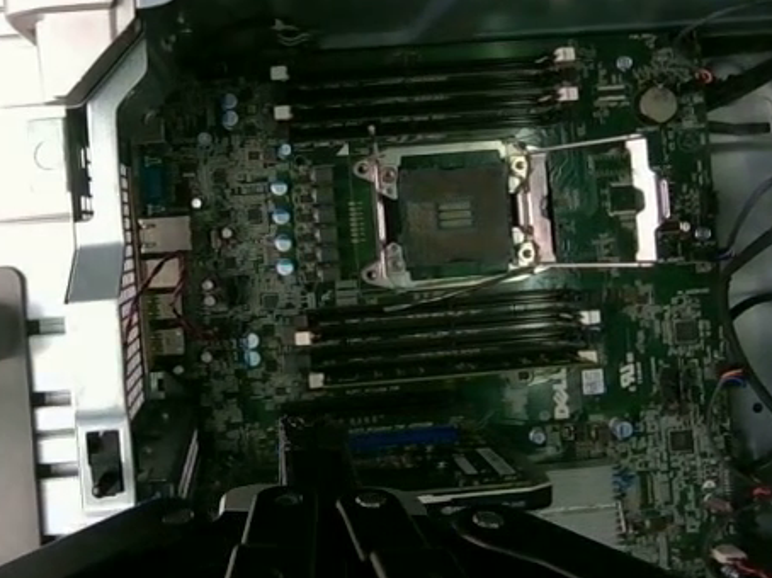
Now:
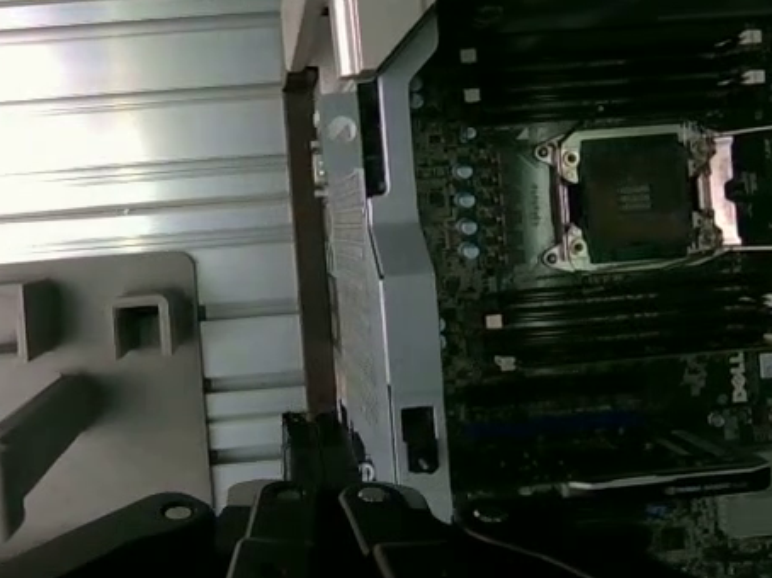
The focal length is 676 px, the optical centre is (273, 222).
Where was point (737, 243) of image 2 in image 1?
[554, 260]
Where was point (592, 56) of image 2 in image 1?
[412, 73]
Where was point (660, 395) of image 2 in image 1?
[482, 411]
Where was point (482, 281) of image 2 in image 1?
[300, 297]
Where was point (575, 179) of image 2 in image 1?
[394, 195]
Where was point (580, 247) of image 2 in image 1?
[399, 263]
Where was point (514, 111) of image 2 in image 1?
[332, 127]
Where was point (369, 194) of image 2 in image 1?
[77, 218]
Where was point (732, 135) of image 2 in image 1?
[546, 151]
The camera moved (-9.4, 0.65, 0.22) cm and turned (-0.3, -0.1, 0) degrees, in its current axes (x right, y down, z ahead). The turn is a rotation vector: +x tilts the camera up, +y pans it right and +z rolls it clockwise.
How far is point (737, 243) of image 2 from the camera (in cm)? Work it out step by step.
Same point in image 1: (554, 260)
Lens distortion: small
Corrected for the turn = (554, 260) rotated by (0.3, 0.1, 0) degrees = (555, 256)
Shift in x = 555 − 737 = -182 px
Pixels from centre = 555 − 273 = 282 px
Depth = (focal length × move right − pixels from centre × move ahead) / shift = (676 × (-9.4) − 282 × 0.22) / (-182) = (-6354.4 − 62.04) / (-182) = -6416.44 / (-182) = 35.3 cm
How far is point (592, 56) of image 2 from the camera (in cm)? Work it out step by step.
Same point in image 1: (412, 73)
Lens distortion: small
Corrected for the turn = (412, 73) rotated by (0.3, 0.1, 0) degrees = (413, 69)
Shift in x = 413 − 592 = -179 px
Pixels from centre = 413 − 273 = 140 px
Depth = (focal length × move right − pixels from centre × move ahead) / shift = (676 × (-9.4) − 140 × 0.22) / (-179) = (-6354.4 − 30.8) / (-179) = -6385.2 / (-179) = 35.7 cm
